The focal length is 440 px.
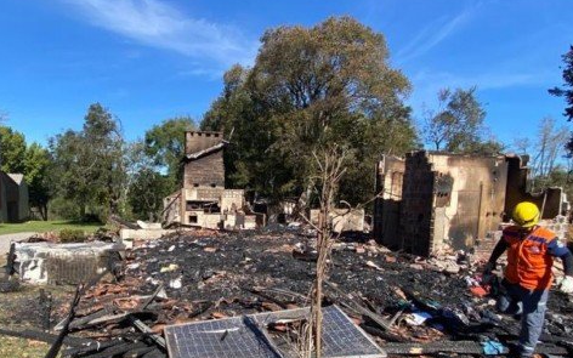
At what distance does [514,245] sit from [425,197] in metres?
7.18

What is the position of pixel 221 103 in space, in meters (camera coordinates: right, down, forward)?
(-5.31, -5.90, 35.69)

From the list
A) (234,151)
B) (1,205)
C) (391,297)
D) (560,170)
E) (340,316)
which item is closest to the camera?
(340,316)

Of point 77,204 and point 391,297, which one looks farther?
point 77,204

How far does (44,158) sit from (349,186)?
89.3ft

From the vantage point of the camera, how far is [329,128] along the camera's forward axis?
2699cm

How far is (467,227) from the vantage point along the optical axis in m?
12.2

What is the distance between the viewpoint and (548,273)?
16.0ft

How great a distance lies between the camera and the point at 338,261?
34.2 feet

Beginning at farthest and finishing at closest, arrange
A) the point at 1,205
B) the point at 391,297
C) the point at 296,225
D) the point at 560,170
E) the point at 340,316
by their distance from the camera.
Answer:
the point at 560,170 → the point at 1,205 → the point at 296,225 → the point at 391,297 → the point at 340,316

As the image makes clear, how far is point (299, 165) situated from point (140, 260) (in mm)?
16594

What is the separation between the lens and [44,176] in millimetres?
35769

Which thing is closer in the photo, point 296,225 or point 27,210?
point 296,225

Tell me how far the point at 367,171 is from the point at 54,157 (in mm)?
21426

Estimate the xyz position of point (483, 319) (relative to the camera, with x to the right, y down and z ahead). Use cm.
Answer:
(261, 191, 616)

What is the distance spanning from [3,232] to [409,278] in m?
18.0

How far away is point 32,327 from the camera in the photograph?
5.43 m

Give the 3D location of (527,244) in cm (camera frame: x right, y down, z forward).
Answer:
(253, 72, 504)

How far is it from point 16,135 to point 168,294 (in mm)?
36711

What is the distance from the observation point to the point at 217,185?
2708 cm

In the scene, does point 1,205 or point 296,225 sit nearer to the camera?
point 296,225

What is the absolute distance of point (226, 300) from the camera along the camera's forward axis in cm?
659

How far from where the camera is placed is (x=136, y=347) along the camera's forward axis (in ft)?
15.4
